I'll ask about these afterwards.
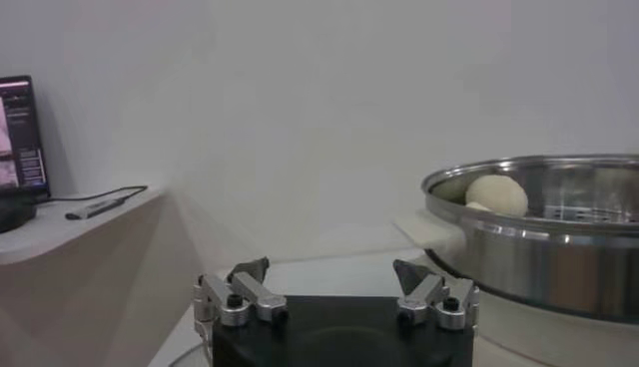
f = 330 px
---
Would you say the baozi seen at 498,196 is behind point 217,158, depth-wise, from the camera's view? No
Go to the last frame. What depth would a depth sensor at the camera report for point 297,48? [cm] Its depth is about 64.4 cm.
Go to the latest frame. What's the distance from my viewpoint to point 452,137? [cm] The camera is 67.1 cm from point 452,137.
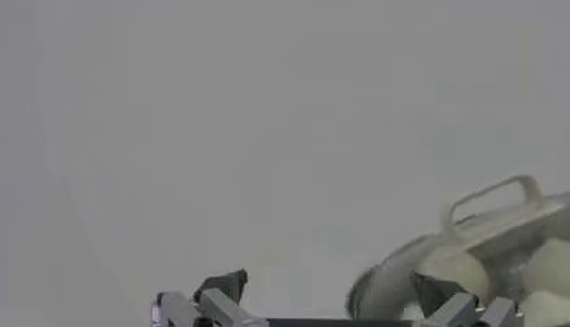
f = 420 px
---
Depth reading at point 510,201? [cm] I'd say 68.0 cm.
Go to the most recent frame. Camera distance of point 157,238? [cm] 68.8 cm or so.
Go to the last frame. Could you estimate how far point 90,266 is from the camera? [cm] I'd say 68.7 cm.
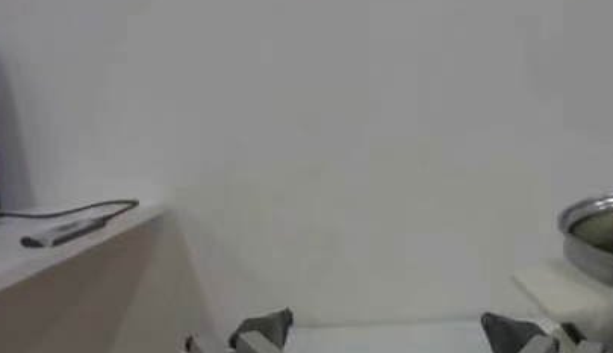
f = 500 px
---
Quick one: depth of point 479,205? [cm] Somewhere near 66.1 cm.
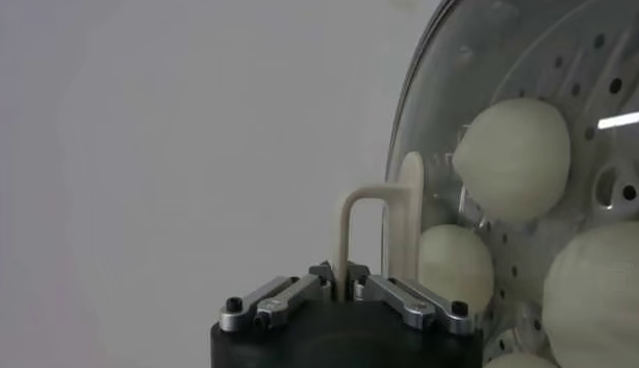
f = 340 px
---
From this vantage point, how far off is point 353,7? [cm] I'd estimate 51.8 cm.
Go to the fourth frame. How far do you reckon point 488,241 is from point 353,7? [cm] Straight line: 41.1 cm.
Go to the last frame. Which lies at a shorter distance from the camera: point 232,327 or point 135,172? Should be point 232,327.
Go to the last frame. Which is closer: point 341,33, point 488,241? Pretty sure it's point 488,241.
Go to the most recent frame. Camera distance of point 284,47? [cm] Around 52.0 cm.
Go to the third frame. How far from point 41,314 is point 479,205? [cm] Around 68.8 cm.
